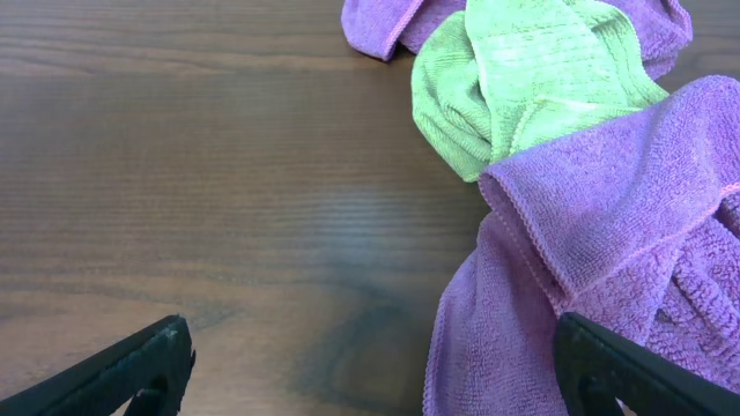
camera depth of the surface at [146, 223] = 212 mm
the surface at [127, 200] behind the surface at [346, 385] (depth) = 49 mm
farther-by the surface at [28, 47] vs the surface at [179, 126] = 40 mm
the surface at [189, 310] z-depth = 187 mm
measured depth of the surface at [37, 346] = 177 mm
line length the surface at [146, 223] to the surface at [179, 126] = 74 mm
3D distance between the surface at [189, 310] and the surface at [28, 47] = 267 mm
